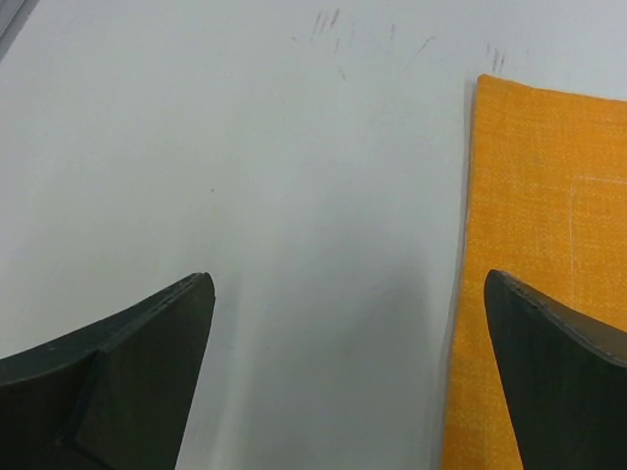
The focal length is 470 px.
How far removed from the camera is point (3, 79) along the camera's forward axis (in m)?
0.25

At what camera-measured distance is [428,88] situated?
228 millimetres

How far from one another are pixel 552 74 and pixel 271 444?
213 millimetres

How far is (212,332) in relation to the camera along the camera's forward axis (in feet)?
0.62

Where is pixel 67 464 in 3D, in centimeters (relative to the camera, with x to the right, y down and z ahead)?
(-3.9, 3.7, 7.8)

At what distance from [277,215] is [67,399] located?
0.446 feet

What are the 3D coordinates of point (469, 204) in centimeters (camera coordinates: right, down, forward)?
(6.8, -1.3, 20.1)

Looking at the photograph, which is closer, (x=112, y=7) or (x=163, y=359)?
(x=163, y=359)

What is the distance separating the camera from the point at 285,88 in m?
0.23

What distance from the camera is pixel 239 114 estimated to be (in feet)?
0.76

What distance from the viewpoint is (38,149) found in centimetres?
23.1

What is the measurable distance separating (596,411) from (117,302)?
17.4cm

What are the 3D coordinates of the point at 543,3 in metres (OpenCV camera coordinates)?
(0.126, -0.127, 0.247)

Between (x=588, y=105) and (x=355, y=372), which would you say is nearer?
(x=355, y=372)

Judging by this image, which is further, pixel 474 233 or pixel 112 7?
pixel 112 7

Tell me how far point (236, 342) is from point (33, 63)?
18.9cm

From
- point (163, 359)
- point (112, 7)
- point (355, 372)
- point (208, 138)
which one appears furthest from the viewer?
point (112, 7)

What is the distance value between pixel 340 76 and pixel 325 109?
0.071 ft

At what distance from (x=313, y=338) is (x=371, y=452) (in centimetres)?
4.5

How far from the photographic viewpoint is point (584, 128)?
212mm

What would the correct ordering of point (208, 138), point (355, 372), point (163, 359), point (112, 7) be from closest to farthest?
point (163, 359) < point (355, 372) < point (208, 138) < point (112, 7)

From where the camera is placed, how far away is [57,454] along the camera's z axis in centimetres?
7.5

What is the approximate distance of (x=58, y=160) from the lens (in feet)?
0.75
